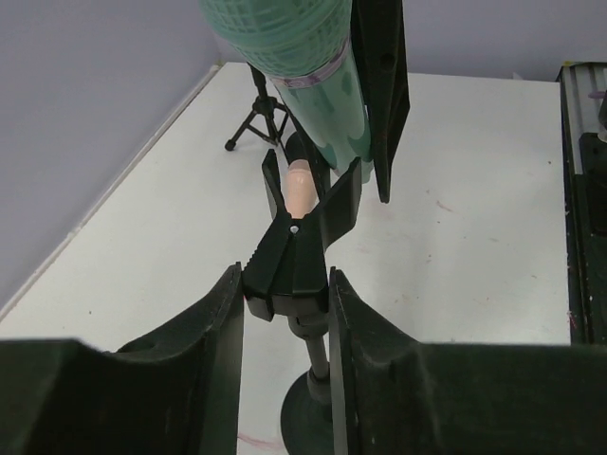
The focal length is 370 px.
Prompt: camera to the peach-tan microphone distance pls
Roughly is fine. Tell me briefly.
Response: 0.54 metres from the camera.

